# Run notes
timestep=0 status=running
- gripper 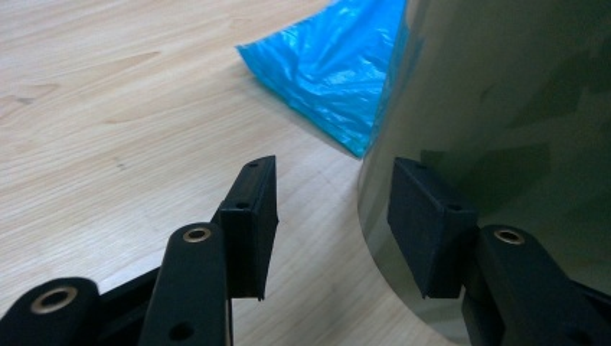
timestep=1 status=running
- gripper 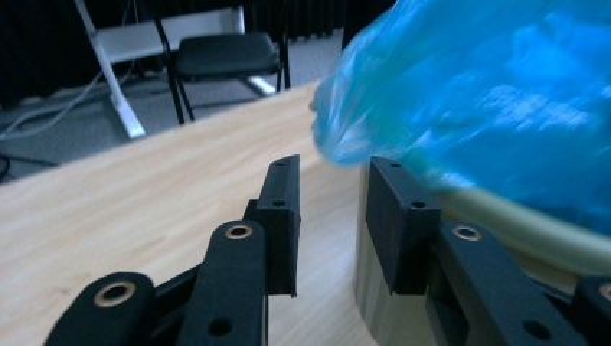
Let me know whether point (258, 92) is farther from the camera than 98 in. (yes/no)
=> No
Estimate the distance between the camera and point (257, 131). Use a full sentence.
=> The z-distance from the camera to point (257, 131) is 18.9 in.
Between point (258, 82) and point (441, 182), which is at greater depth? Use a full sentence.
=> From the camera's viewpoint, the farther of point (258, 82) and point (441, 182) is point (258, 82).
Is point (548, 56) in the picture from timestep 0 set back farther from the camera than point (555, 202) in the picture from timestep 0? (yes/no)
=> No
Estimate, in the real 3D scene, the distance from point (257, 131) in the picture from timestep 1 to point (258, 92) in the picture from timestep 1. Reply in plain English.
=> Straight-line distance, point (257, 131) in the picture from timestep 1 to point (258, 92) in the picture from timestep 1: 54.0 in.
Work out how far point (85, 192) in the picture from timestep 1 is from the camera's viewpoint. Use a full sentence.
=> Seen from the camera, point (85, 192) in the picture from timestep 1 lies at a depth of 14.8 in.
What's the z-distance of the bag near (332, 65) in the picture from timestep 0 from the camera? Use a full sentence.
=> The bag near (332, 65) in the picture from timestep 0 has a depth from the camera of 9.9 in.
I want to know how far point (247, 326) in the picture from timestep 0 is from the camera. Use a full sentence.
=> Point (247, 326) in the picture from timestep 0 has a depth from the camera of 5.9 in.
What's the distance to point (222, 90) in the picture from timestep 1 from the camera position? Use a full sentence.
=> Relative to the camera, point (222, 90) in the picture from timestep 1 sits at a depth of 70.5 in.
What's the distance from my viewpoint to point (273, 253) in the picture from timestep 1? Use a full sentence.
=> From where the picture was taken, point (273, 253) in the picture from timestep 1 is about 3.1 in away.
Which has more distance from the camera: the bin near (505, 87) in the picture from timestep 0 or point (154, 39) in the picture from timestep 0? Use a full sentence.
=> Of point (154, 39) in the picture from timestep 0 and the bin near (505, 87) in the picture from timestep 0, the more remote from the camera is point (154, 39) in the picture from timestep 0.
